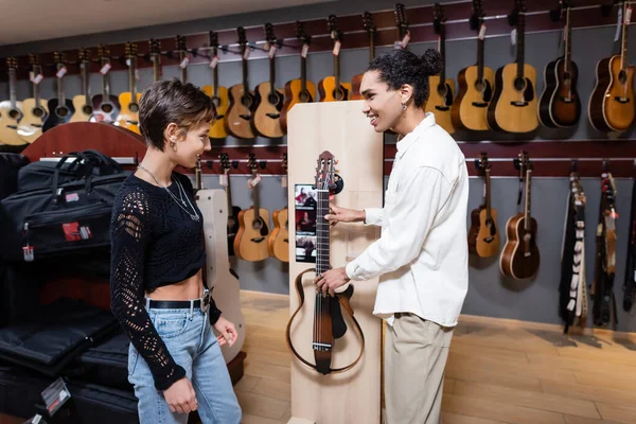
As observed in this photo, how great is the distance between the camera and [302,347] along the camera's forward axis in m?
2.00

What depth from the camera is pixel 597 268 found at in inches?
122

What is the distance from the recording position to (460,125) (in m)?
3.17

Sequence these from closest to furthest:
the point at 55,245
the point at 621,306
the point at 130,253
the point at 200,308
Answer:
the point at 130,253, the point at 200,308, the point at 55,245, the point at 621,306

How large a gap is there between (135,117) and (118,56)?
790 mm

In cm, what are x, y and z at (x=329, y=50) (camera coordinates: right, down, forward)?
(9, -136, 368)

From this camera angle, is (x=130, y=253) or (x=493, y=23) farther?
(x=493, y=23)

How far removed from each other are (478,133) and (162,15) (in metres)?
2.94

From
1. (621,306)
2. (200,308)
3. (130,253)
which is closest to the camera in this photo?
(130,253)

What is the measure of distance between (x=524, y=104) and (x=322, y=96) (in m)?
1.48

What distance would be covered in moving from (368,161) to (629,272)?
2.40 metres

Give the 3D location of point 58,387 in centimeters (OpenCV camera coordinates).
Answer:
(-117, 79, 197)

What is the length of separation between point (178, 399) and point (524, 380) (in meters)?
2.21

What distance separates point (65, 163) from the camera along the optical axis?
2154 millimetres

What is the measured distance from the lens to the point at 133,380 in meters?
1.22

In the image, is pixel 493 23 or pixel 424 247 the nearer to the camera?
pixel 424 247

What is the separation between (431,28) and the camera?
336 centimetres

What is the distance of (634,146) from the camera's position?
303 cm

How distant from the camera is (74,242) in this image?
1.91 meters

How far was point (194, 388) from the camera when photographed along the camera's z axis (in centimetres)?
142

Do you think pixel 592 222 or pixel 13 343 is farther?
pixel 592 222

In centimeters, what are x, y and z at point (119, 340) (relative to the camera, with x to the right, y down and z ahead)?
(-94, 61, 206)

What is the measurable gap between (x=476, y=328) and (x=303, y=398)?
6.05ft
